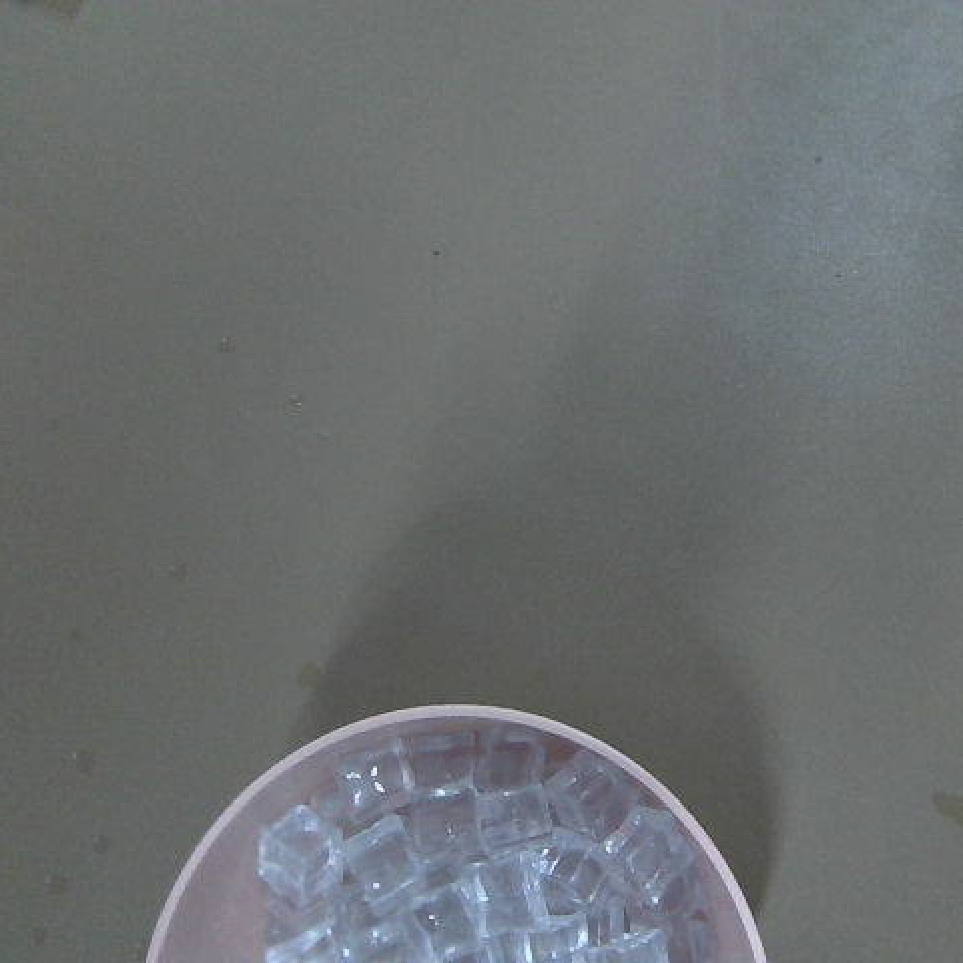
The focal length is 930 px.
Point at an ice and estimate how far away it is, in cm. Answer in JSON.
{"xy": [297, 847], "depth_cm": 32.7}
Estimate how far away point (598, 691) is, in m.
0.39
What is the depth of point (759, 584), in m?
0.39
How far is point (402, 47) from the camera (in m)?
0.43
